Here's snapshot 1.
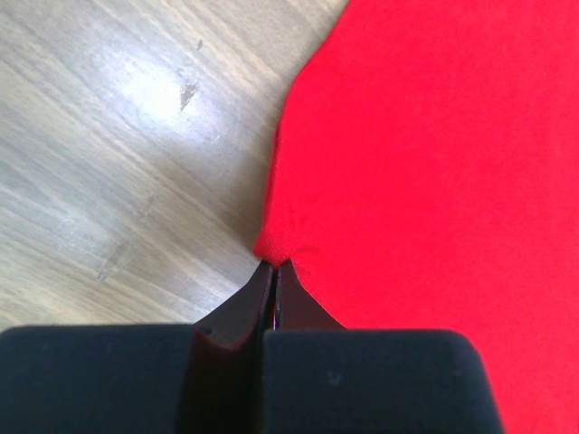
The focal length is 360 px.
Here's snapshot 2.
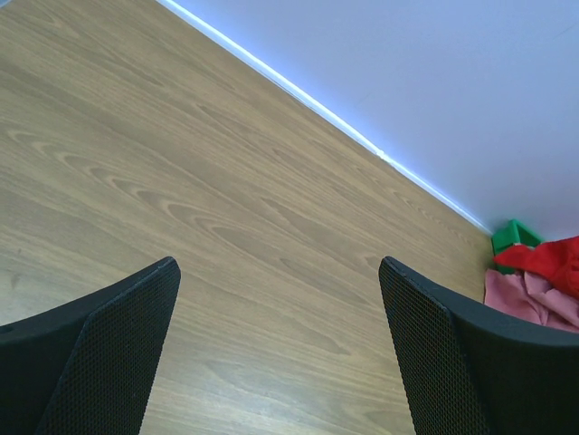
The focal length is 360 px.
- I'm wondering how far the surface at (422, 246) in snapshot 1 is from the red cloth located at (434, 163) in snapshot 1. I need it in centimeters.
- 5.5 cm
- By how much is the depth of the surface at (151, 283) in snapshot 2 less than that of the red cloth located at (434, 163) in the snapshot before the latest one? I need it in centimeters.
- 10.2 cm
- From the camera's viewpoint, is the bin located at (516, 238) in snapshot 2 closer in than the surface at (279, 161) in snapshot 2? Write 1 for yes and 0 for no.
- 0
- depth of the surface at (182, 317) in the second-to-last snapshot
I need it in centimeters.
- 19.7 cm
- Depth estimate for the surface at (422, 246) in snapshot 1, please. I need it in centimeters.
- 23.3 cm
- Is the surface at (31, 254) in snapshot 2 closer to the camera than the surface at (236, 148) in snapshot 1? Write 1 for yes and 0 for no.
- 0
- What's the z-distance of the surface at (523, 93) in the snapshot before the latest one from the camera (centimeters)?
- 23.3 cm
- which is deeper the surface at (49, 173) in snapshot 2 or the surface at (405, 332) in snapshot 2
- the surface at (49, 173) in snapshot 2
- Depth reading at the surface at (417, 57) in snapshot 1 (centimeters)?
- 20.7 cm
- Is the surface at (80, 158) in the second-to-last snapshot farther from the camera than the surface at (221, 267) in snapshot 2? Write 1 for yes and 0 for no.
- 0
